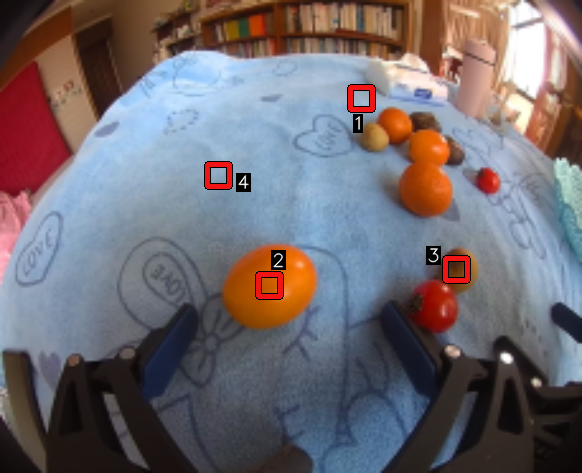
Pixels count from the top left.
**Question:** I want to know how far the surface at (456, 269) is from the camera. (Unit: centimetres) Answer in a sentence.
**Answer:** The surface at (456, 269) is at a depth of 9.7 centimetres.

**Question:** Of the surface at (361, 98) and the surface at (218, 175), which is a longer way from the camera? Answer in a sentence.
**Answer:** Of the surface at (361, 98) and the surface at (218, 175), the more remote from the camera is the surface at (361, 98).

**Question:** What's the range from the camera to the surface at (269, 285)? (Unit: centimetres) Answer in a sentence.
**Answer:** From the lens, the surface at (269, 285) is about 8.8 centimetres away.

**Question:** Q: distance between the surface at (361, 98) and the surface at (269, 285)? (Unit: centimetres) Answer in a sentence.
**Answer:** The surface at (269, 285) lies at a distance from the surface at (361, 98) of about 30.0 centimetres.

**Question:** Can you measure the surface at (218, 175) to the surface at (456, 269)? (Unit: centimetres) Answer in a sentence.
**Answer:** As the crow flies, the surface at (218, 175) to the surface at (456, 269) is 18.3 centimetres.

